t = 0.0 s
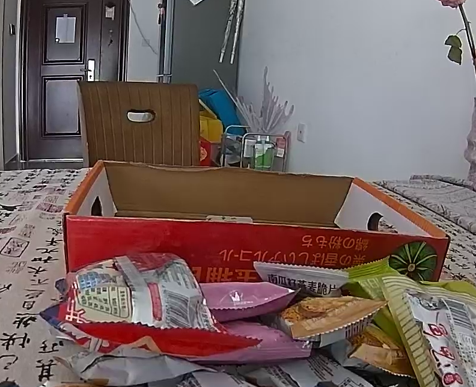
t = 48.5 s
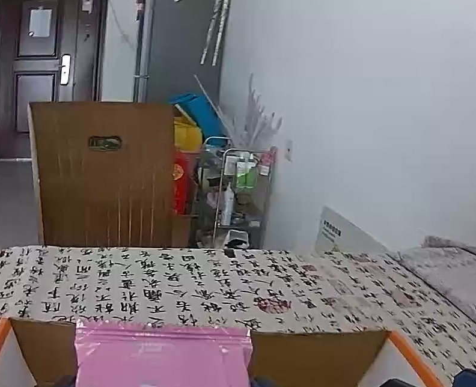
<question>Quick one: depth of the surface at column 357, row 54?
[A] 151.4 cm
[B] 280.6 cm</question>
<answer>A</answer>
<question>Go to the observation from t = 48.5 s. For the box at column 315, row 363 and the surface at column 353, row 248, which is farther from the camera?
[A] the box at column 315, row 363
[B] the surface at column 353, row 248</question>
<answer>B</answer>
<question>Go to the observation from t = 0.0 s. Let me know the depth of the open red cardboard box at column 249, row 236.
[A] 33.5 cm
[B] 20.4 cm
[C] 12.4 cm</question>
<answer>A</answer>
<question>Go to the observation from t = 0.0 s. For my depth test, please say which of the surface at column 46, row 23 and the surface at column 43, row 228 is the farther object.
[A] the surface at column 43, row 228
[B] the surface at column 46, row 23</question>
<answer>B</answer>
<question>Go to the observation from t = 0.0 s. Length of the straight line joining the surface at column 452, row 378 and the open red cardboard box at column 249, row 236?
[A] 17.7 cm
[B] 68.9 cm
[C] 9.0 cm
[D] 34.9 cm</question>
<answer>A</answer>
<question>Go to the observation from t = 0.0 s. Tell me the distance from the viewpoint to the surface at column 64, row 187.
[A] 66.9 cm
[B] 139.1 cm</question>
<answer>A</answer>
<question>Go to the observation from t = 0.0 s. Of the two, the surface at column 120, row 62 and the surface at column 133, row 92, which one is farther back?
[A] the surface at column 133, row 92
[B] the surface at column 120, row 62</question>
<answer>B</answer>
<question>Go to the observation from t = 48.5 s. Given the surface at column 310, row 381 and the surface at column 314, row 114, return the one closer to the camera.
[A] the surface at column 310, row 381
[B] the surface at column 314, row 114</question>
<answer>A</answer>
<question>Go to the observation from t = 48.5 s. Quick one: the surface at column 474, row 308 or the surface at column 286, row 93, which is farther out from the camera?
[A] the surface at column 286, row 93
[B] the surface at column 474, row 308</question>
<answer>A</answer>
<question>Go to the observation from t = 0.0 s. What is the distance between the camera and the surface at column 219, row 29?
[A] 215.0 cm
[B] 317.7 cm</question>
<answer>B</answer>
